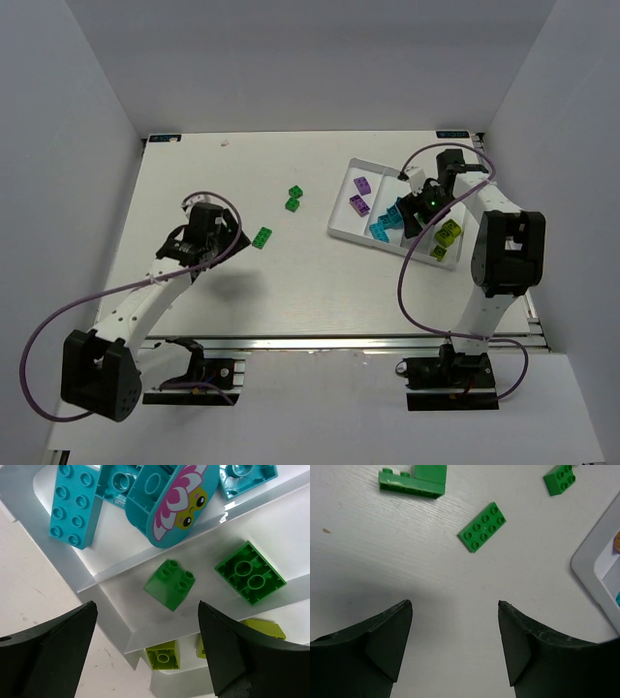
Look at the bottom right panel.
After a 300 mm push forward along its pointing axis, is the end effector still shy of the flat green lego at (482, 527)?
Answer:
no
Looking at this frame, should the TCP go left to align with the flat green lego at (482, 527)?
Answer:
no
